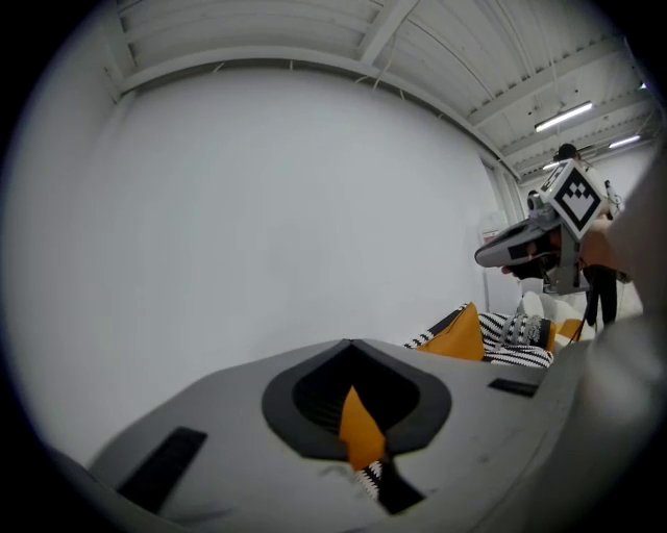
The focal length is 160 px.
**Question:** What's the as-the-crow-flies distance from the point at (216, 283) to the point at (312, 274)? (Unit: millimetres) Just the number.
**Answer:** 377

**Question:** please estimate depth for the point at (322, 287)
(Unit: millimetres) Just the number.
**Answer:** 646

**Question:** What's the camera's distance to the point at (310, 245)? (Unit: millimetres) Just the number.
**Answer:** 649

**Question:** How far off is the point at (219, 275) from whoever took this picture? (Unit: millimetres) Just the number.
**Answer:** 502

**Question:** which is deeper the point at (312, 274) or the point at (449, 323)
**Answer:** point at (449, 323)

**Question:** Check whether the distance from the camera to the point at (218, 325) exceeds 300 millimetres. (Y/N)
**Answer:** Y

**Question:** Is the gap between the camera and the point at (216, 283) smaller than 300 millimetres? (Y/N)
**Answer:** N

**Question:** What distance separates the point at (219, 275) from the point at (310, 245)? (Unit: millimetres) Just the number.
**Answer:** 379

